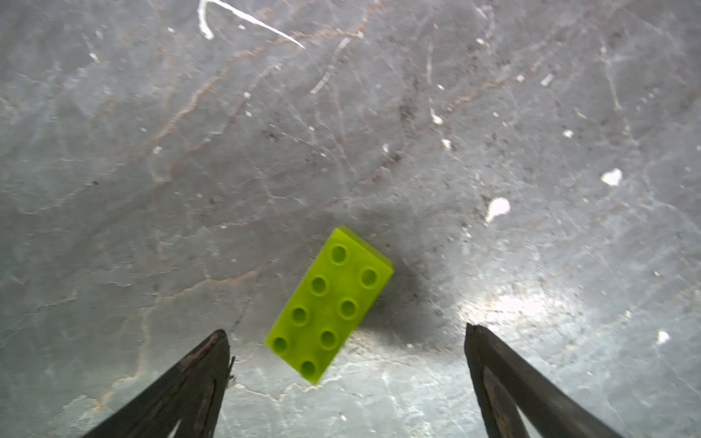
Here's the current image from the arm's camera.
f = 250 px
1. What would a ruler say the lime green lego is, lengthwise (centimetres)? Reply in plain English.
I'd say 6.5 cm.
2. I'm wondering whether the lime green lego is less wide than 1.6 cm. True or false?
false
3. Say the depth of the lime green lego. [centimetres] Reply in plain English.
That's 11.0 cm.
